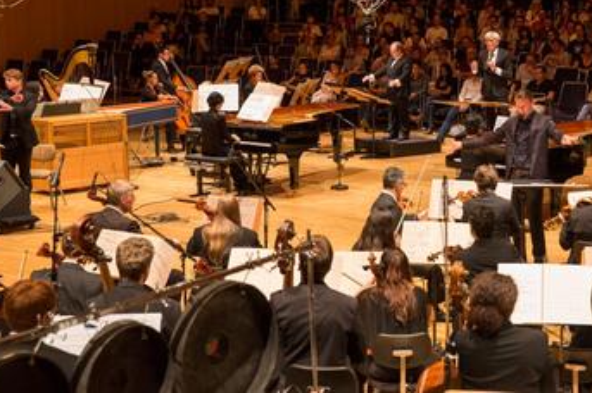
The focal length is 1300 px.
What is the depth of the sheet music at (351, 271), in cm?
782.0
